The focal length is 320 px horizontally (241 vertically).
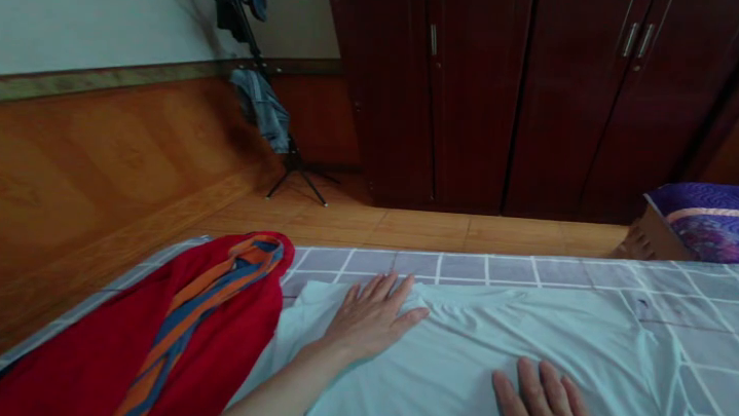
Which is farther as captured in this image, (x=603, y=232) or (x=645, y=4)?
(x=603, y=232)

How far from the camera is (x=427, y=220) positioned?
5.741 ft

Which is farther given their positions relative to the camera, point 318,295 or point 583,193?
point 583,193

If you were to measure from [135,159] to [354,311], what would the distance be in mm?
1733

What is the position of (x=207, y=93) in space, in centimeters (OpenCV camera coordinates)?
(-77.9, -76.4, 186.5)

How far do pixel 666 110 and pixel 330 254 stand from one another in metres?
1.406

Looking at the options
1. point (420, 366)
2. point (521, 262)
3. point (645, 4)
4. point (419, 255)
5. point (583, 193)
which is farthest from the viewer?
point (583, 193)

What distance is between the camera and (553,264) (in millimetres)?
439

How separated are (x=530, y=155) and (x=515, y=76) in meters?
0.447

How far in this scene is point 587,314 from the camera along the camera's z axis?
1.138ft

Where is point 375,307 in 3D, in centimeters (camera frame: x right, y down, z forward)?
(0.9, 16.1, 40.1)

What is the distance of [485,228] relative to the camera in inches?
63.38

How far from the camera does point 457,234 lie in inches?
62.20

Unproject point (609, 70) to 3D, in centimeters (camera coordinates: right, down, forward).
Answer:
(86.1, -67.0, 98.9)

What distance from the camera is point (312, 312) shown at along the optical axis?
0.438m

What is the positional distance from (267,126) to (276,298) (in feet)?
4.788

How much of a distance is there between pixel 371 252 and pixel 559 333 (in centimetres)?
31.4

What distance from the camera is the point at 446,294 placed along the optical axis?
0.425 metres

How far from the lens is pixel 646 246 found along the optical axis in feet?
2.959

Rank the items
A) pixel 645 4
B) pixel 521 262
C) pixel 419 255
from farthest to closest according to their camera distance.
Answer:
pixel 645 4
pixel 419 255
pixel 521 262

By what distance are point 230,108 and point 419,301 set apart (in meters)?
1.924

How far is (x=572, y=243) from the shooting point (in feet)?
4.400

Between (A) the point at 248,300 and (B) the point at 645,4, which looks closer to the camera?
(A) the point at 248,300
